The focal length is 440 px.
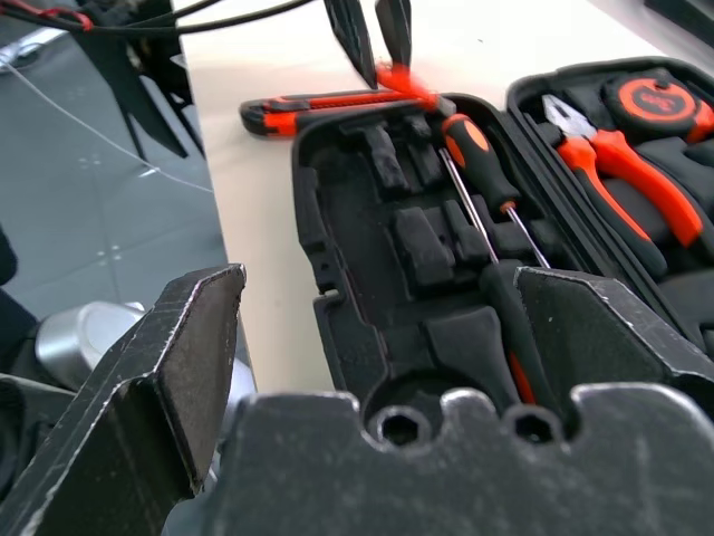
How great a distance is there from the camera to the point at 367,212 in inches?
10.80

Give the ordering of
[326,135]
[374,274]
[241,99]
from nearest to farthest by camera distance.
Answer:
[374,274], [326,135], [241,99]

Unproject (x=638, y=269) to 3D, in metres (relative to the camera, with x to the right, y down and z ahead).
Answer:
(0.137, 0.003, 0.213)

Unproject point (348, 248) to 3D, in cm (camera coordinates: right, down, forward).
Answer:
(-0.3, -0.9, 25.8)

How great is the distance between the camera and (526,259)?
0.233 meters

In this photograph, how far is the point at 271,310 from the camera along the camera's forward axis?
0.809ft

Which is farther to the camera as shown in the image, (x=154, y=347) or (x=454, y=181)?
(x=454, y=181)

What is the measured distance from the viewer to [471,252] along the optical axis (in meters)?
0.231

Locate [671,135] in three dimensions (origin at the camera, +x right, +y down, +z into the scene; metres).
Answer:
(0.197, -0.079, 0.275)

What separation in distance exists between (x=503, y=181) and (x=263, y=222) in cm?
14.9

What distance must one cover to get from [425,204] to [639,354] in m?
0.216

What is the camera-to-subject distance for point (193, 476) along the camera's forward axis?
6.6 centimetres

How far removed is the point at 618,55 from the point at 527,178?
0.197m

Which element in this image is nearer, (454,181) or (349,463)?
(349,463)

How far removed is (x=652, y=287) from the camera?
0.682ft

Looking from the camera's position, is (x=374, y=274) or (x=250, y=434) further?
(x=374, y=274)

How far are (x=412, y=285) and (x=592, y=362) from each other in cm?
16.1

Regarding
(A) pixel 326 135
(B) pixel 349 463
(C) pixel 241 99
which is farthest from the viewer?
(C) pixel 241 99

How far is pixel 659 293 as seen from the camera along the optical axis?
20.5cm

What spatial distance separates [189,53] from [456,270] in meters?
0.350

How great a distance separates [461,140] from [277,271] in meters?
0.141

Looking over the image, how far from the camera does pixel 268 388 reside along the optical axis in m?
0.221

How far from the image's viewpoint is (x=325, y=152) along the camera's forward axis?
0.301m
